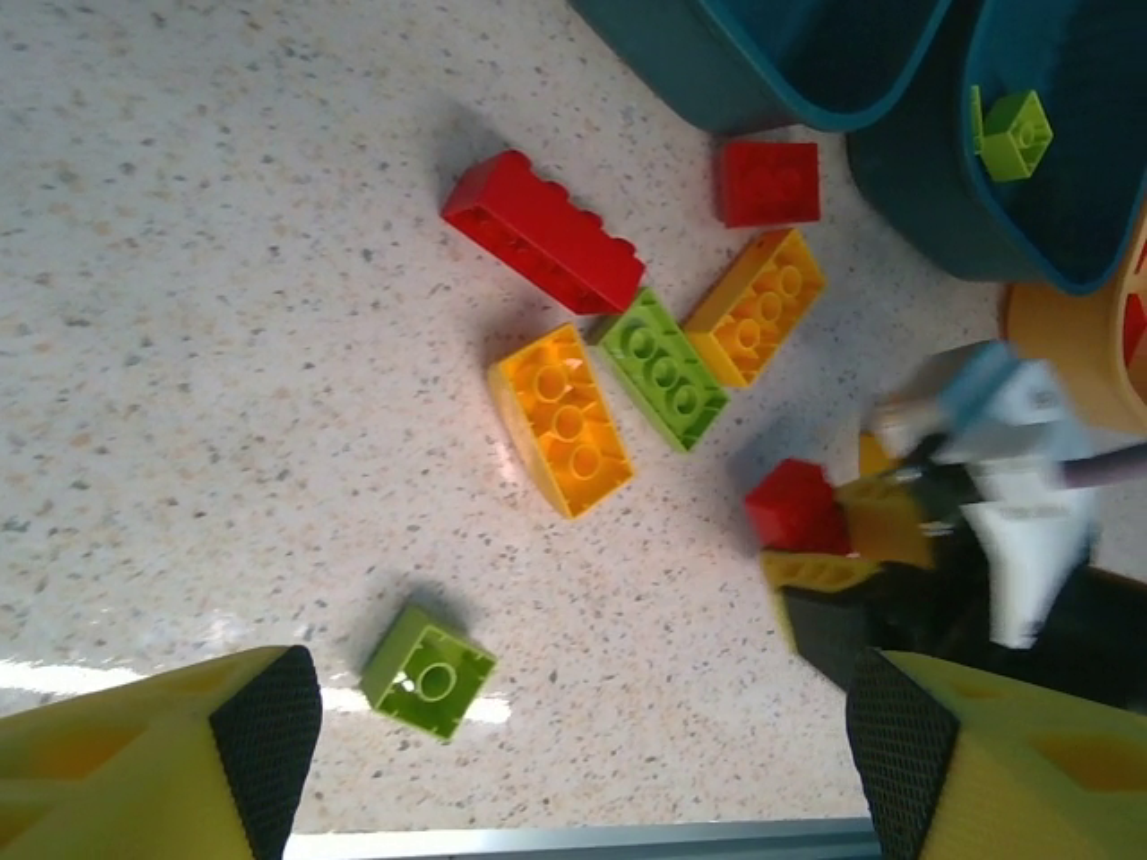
If you cut the photo vertically between the red square near (767, 181) and the red oblong brick near (543, 230), would the red oblong brick near (543, 230) be on the right-hand piece? no
Would a leftward swipe starting at the red square near (767, 181), as seen by the camera, head toward the red oblong brick near (543, 230)? yes
